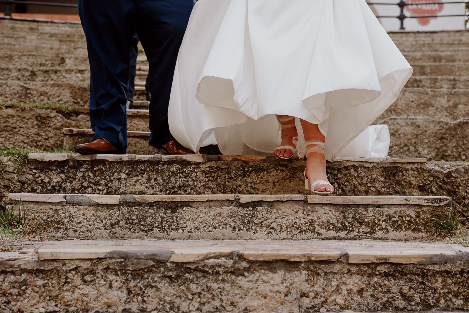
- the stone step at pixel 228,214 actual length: 209 cm
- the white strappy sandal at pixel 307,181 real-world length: 27 cm
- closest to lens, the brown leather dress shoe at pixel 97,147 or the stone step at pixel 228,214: the stone step
